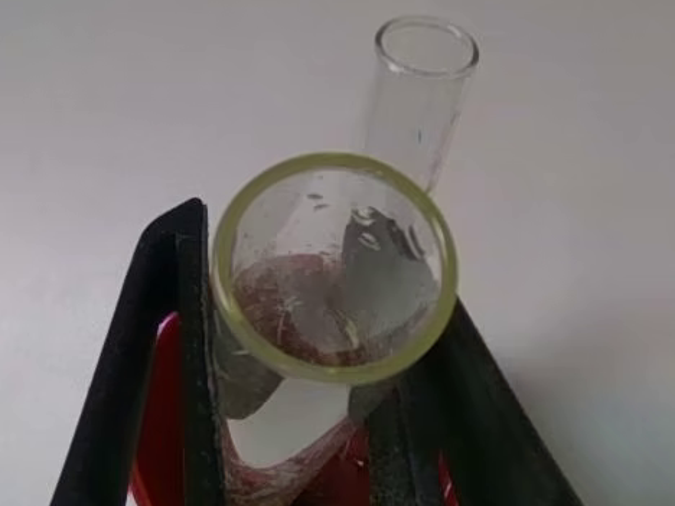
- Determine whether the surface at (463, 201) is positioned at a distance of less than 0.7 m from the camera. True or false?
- True
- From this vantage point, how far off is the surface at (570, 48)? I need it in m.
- About 0.333 m
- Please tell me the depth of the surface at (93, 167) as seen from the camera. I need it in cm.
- About 34.2 cm
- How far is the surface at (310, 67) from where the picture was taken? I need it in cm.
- About 34.3 cm
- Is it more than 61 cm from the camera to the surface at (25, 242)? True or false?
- False
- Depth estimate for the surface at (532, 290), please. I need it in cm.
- About 31.3 cm
